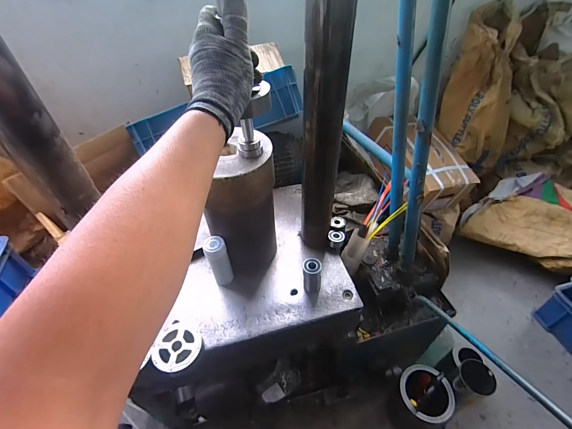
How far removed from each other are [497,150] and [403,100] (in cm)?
89.4

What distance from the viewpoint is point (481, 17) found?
1.031 meters

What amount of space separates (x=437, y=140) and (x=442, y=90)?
279 mm

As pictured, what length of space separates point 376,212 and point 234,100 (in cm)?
45.3

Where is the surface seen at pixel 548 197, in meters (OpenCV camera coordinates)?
(1.020, -0.067, 1.139)

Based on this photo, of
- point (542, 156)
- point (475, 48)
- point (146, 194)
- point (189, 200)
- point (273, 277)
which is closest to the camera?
point (146, 194)

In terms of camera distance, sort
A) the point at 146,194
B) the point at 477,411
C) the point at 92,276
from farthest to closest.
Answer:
1. the point at 477,411
2. the point at 146,194
3. the point at 92,276

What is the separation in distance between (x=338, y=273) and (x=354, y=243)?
117 mm

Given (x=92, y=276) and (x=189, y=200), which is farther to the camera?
(x=189, y=200)

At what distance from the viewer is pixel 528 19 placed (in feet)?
3.774

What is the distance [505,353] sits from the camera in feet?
3.114

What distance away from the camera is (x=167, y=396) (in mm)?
837

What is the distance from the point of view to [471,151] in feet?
3.688

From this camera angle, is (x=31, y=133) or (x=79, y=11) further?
(x=79, y=11)

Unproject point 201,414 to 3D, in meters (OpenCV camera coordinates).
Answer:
(-0.228, 0.542, 0.792)

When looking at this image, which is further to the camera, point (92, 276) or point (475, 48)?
point (475, 48)

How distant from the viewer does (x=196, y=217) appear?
0.899 ft

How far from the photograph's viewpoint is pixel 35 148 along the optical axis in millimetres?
366

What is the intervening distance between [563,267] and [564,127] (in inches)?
21.30

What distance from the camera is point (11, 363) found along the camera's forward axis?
152 mm

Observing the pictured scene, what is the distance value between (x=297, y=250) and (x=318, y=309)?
0.476ft

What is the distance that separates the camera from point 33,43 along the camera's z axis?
2.593ft

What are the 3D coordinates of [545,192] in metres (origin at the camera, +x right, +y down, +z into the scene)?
(1.021, -0.085, 1.154)
